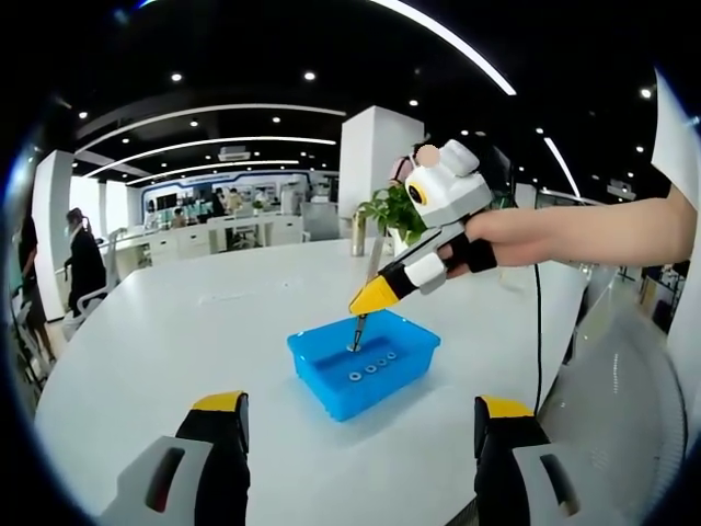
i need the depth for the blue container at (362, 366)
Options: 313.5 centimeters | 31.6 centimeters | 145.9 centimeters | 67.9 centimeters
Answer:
31.6 centimeters
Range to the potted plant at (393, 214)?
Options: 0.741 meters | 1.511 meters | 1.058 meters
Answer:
0.741 meters
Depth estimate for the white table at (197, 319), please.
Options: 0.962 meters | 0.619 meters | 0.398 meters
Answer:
0.398 meters
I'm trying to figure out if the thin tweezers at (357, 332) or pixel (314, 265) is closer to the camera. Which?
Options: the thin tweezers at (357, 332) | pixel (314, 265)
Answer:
the thin tweezers at (357, 332)
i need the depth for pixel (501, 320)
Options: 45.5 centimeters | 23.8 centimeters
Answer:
45.5 centimeters
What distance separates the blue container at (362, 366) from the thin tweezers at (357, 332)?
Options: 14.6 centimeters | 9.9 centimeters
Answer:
9.9 centimeters
